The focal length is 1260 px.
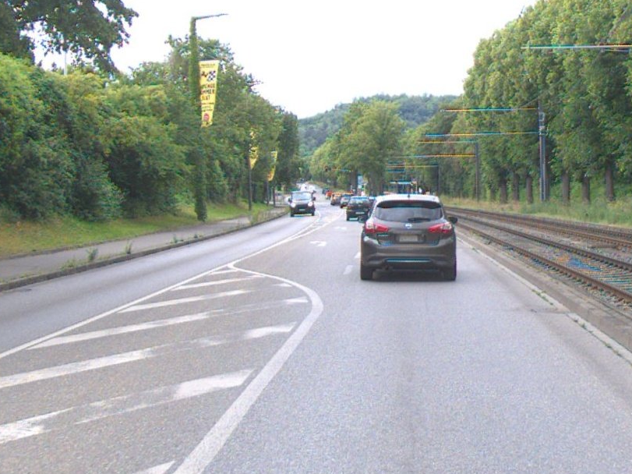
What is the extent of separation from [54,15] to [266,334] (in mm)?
19915

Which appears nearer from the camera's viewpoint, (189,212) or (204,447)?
(204,447)

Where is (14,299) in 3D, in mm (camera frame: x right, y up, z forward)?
(-4952, -974, 21438)

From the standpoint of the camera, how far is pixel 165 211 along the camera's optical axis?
67289mm

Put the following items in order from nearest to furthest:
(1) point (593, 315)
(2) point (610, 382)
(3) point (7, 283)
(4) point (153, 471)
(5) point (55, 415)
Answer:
(4) point (153, 471), (5) point (55, 415), (2) point (610, 382), (1) point (593, 315), (3) point (7, 283)

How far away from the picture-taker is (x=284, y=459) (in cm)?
752

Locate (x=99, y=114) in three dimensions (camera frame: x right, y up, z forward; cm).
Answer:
(-921, 498, 5483)

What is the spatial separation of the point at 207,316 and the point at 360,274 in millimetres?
8264

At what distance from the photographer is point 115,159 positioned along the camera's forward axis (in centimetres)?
5639

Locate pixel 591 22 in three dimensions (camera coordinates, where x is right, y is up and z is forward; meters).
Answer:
(14.45, 10.74, 64.71)

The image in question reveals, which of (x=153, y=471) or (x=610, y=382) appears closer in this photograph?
(x=153, y=471)

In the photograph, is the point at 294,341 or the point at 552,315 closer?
the point at 294,341

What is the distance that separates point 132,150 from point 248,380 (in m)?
46.4

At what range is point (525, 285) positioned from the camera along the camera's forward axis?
70.6 ft

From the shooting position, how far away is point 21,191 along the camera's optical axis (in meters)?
41.6

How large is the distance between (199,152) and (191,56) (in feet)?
28.7

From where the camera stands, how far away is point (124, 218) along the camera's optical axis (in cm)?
5628

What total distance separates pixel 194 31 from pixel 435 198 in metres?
49.8

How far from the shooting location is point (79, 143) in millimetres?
49132

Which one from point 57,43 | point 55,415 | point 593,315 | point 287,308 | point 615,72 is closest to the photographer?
point 55,415

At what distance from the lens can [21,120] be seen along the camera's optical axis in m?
41.0

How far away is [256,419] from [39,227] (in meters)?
34.5

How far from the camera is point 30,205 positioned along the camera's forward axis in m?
42.3
